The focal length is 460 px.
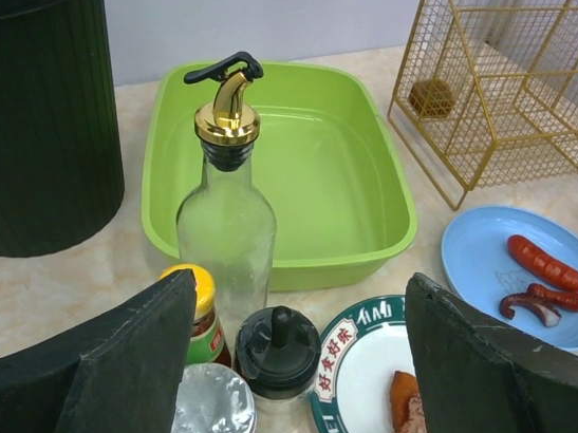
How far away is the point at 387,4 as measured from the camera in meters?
0.837

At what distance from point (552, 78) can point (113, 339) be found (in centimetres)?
98.9

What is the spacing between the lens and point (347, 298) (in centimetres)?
48.6

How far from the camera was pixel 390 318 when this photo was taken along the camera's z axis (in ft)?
1.508

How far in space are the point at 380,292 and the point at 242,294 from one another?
22.1cm

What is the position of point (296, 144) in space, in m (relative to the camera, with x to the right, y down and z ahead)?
(0.011, -0.103, 0.655)

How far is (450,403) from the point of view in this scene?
0.336 ft

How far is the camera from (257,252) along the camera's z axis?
305 mm

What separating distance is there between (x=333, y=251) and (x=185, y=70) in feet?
1.047

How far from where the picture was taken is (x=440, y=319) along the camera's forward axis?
0.111 meters

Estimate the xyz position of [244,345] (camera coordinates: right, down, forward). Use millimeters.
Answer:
(-31, 91, 319)

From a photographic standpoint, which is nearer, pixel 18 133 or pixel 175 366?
pixel 175 366

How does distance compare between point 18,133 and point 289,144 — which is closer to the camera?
point 18,133

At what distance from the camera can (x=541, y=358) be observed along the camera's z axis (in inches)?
3.05

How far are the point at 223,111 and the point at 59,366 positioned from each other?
0.606 feet

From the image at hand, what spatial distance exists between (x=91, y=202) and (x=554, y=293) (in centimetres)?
50.7

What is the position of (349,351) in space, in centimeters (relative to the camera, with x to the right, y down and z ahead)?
(5.8, 12.9, 43.5)

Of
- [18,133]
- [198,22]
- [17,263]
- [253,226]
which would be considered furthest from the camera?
[198,22]

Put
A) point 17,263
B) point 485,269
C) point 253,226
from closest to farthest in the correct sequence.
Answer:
point 253,226
point 17,263
point 485,269

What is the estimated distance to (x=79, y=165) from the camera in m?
0.436

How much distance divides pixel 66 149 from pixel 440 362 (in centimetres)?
39.6

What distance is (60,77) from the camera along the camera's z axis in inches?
14.40
